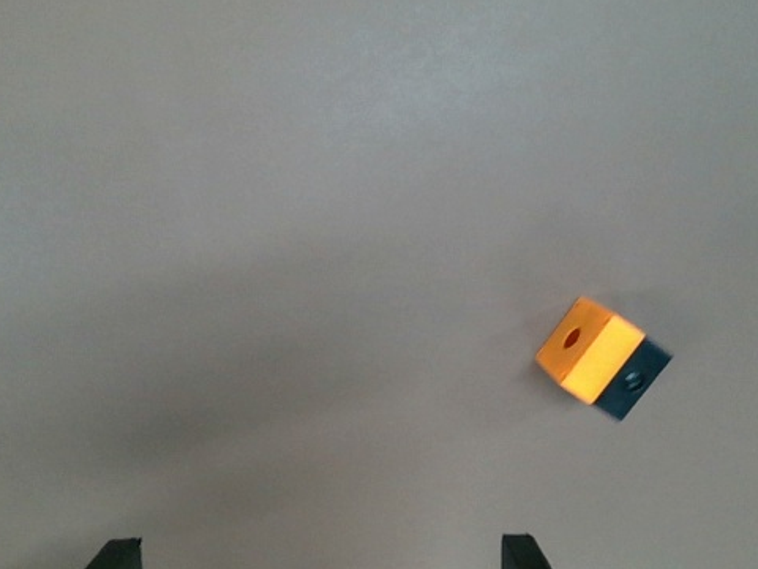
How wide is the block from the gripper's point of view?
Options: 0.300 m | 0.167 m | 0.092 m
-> 0.092 m
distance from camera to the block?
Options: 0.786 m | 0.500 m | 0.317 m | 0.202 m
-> 0.500 m
